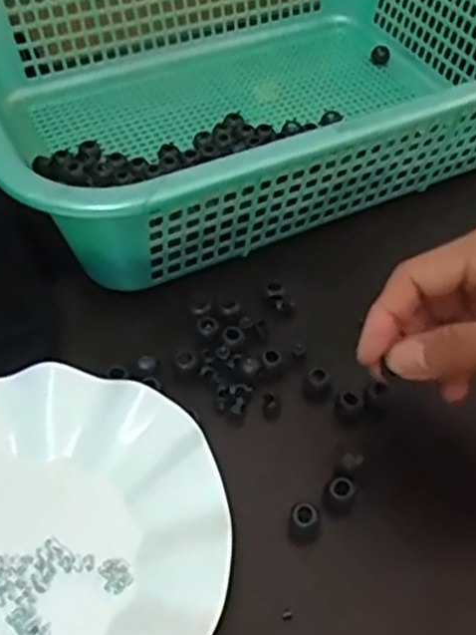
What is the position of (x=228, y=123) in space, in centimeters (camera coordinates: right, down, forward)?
(-0.6, -14.1, 50.7)

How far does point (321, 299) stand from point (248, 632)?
0.734 feet

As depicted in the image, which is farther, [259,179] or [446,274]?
[259,179]

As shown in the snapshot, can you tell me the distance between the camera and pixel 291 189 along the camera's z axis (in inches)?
15.84

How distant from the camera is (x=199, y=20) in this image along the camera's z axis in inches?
22.89

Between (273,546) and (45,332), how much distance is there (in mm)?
168

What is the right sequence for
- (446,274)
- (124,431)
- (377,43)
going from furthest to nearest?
(377,43) > (124,431) > (446,274)

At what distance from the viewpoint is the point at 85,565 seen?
316mm

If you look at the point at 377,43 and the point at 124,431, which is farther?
the point at 377,43

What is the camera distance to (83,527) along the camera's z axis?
327mm

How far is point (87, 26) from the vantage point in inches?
21.49

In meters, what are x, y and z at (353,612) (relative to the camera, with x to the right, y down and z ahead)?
(0.052, 0.133, 0.304)

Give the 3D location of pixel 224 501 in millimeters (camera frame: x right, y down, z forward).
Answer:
(-6, 86, 319)

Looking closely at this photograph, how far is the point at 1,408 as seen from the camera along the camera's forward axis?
1.169 feet

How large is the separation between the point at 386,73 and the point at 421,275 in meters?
0.329

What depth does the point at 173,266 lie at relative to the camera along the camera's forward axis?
409 millimetres

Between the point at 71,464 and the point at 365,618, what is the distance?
0.518ft

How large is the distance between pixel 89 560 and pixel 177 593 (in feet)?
0.152

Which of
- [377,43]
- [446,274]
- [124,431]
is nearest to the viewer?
[446,274]

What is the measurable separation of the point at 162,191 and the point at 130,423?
0.115 meters

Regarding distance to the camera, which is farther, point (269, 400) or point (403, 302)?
point (269, 400)

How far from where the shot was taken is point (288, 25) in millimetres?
609

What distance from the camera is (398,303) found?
12.20 inches
